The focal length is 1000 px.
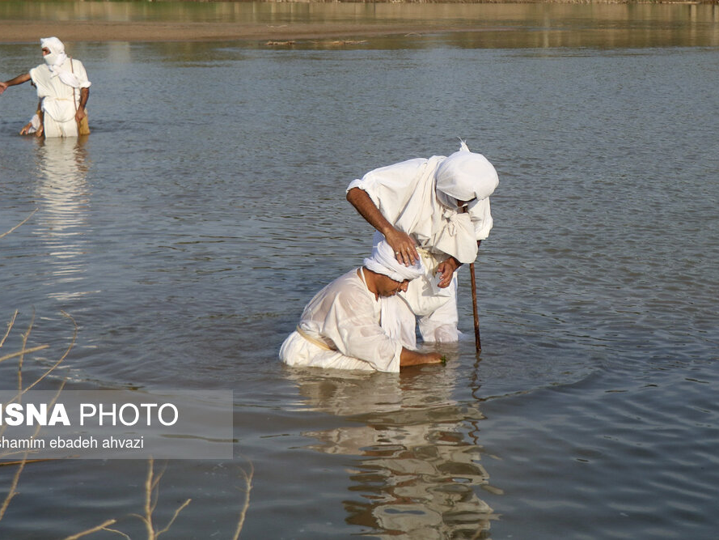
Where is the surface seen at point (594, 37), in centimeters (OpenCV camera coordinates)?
(856, -847, 3641)

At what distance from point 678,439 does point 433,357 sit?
4.80ft

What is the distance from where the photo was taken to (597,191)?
432 inches

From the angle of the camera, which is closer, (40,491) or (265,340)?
(40,491)

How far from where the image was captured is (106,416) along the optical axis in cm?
512

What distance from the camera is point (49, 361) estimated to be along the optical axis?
591cm

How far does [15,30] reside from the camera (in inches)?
1435

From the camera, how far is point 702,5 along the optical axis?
207 feet

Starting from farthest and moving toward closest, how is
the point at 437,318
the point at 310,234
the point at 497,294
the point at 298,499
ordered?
the point at 310,234
the point at 497,294
the point at 437,318
the point at 298,499

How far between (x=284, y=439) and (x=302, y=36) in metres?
33.4

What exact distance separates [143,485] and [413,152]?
31.5 ft

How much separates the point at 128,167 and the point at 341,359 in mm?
7474

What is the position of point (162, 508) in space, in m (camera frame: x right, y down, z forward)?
(-0.82, 0.99, 4.12)

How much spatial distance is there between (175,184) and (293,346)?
20.0 ft

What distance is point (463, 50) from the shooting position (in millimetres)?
30749

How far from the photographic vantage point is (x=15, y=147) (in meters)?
13.7

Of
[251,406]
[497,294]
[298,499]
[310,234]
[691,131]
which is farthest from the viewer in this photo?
[691,131]

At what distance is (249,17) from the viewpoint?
4779 cm

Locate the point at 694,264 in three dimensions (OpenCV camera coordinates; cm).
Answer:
(272, -5, 812)

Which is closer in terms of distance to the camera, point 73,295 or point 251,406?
point 251,406

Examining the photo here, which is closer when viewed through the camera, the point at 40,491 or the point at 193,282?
the point at 40,491

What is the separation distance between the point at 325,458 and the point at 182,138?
10.6 metres

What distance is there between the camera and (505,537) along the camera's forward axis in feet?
12.8
